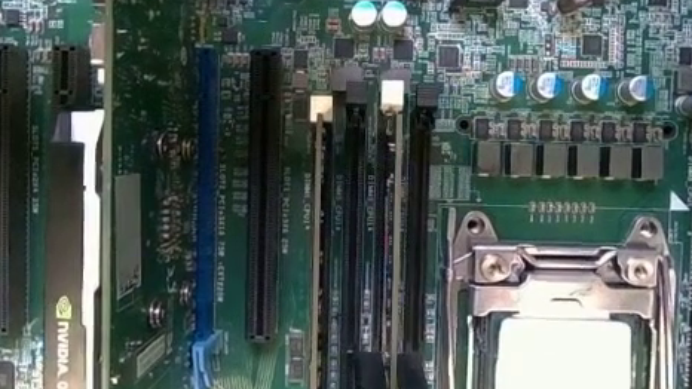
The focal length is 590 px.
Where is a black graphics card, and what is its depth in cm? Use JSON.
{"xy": [70, 319], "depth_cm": 11.9}
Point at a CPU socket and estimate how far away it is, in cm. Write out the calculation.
Position in the image: (560, 334)
Edges: (443, 330), (673, 338)
Span in the image = sqrt((673 - 443)**2 + (338 - 330)**2) = 230 px
True span ~ 7.4 cm
Depth = focal length * true span / span in the image = 590 * 7.4 / 230 = 19.0 cm
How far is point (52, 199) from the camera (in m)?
0.118
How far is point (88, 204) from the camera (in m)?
0.118
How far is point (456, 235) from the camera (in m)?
0.187
